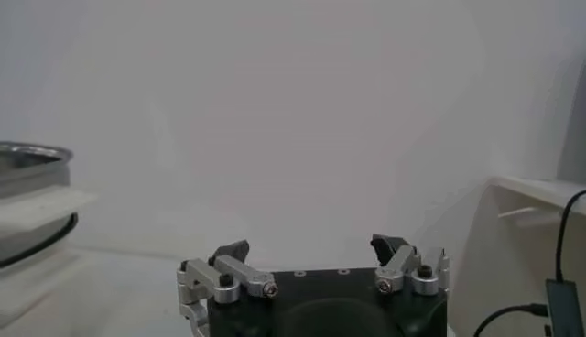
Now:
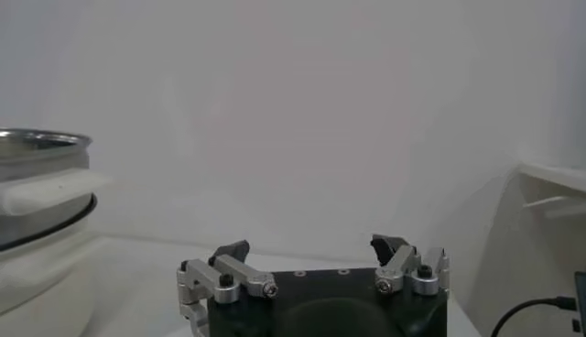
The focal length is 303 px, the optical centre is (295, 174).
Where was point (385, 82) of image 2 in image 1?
[368, 97]
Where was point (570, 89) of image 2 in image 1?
[539, 106]
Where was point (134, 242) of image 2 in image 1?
[113, 255]
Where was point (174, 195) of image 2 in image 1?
[156, 207]
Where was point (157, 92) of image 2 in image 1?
[140, 102]
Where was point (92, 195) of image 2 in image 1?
[73, 213]
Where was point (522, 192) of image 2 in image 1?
[497, 203]
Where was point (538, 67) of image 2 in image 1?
[510, 85]
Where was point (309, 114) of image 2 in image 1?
[294, 126]
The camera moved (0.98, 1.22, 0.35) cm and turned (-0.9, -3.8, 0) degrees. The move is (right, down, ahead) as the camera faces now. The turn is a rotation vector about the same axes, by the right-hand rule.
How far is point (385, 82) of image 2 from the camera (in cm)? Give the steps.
Match in image 1: (368, 97)
Lens distortion: small
Corrected for the turn = (368, 97) rotated by (0.9, 3.8, 0) degrees = (390, 90)
Parallax in y = 90 − 82 = 8 px, too small to triangulate
Estimated depth ≈ 50.6 cm
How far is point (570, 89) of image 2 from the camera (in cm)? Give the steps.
Match in image 1: (539, 106)
Lens distortion: small
Corrected for the turn = (539, 106) rotated by (0.9, 3.8, 0) degrees = (575, 97)
Parallax in y = 97 − 89 = 8 px, too small to triangulate
Estimated depth ≈ 47.7 cm
